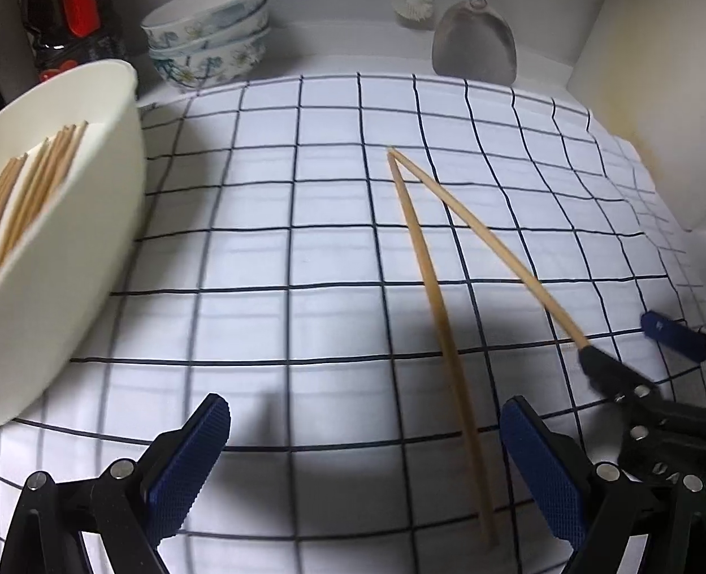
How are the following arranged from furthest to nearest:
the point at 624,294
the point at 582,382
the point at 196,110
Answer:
1. the point at 196,110
2. the point at 624,294
3. the point at 582,382

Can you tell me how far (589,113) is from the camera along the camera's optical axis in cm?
26.2

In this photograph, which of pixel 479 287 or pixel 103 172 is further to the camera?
pixel 479 287

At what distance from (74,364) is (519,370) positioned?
0.760ft

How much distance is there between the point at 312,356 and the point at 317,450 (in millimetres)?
42

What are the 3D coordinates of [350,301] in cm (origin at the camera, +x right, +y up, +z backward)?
(-0.1, -0.7, -16.8)

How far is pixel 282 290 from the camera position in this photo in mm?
170

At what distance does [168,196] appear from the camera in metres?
0.200

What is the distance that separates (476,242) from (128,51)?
41.9cm

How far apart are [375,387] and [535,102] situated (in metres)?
0.293

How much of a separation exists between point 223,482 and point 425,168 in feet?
0.717

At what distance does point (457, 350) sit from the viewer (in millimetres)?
157

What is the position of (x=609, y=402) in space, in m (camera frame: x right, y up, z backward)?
(0.141, -0.062, -0.145)

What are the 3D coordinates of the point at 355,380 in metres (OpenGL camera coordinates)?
(0.001, -0.041, -0.148)

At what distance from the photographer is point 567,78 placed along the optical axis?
0.357 meters

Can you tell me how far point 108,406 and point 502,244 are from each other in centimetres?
23.3

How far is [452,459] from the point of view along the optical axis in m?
0.131

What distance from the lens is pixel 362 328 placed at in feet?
0.530

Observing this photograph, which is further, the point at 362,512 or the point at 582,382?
the point at 582,382

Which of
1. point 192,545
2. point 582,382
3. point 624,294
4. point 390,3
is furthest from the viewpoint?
point 390,3

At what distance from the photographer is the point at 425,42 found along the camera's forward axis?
32.6 cm

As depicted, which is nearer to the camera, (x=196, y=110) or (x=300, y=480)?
(x=300, y=480)

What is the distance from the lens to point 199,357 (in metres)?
0.148
